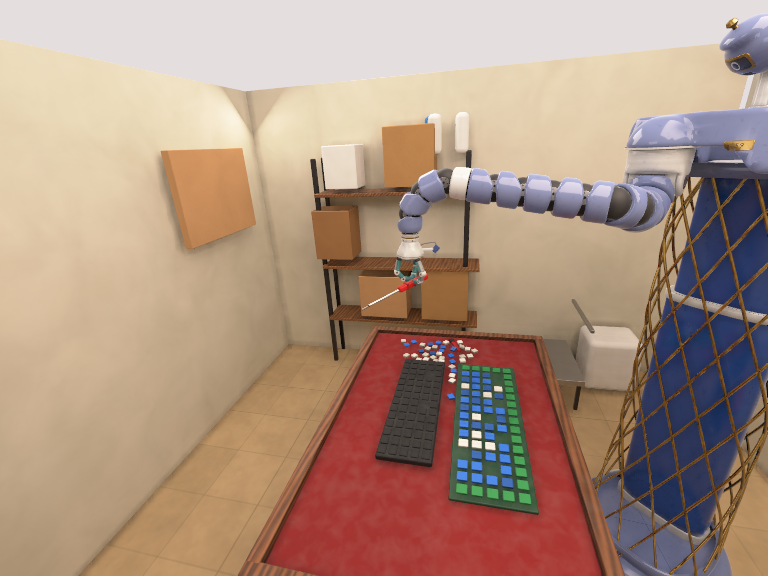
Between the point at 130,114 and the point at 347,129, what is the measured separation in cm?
135.5

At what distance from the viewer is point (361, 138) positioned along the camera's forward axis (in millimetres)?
2688

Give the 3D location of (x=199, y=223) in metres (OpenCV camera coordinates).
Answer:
(-1.120, -0.392, 2.202)

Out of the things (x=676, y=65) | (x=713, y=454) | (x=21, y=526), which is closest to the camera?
(x=713, y=454)

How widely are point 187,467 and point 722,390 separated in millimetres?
2659

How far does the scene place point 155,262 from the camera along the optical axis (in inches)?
79.36

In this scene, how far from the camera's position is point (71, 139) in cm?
157.4

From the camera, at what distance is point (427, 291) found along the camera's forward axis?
2.761 metres

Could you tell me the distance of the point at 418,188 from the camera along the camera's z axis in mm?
1121

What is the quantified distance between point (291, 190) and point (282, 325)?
4.120 feet

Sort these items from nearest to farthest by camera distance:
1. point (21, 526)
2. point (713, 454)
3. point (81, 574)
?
1. point (713, 454)
2. point (21, 526)
3. point (81, 574)

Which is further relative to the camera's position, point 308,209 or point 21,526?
point 308,209

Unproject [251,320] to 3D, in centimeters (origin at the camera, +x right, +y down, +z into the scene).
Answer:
(-107.0, 26.2, 293.0)

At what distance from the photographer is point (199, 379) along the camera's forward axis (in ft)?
7.808

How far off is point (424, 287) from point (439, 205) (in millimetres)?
630

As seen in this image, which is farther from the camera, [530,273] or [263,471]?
[530,273]

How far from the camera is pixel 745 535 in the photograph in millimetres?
1674

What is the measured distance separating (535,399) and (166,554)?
187.1 centimetres

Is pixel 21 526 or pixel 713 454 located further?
pixel 21 526

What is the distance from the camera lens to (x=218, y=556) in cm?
171.3

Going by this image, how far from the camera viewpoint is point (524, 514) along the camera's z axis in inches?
41.65

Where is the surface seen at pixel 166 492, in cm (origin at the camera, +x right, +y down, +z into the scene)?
(-123.3, 115.9, 205.6)

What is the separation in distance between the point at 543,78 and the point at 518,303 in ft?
5.138
